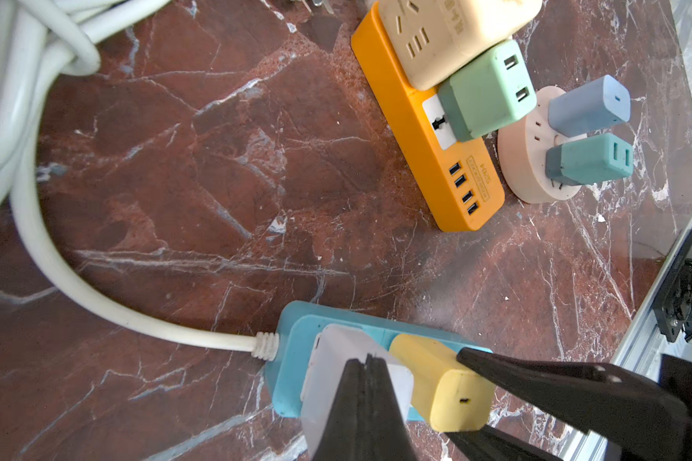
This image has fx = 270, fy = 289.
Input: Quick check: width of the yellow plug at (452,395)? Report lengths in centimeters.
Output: 2.9cm wide.
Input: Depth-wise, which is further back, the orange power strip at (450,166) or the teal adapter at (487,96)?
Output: The orange power strip is further away.
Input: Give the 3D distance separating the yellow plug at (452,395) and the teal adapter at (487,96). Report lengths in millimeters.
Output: Just about 153mm.
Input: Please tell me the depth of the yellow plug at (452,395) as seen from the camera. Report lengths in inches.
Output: Around 5.0in.
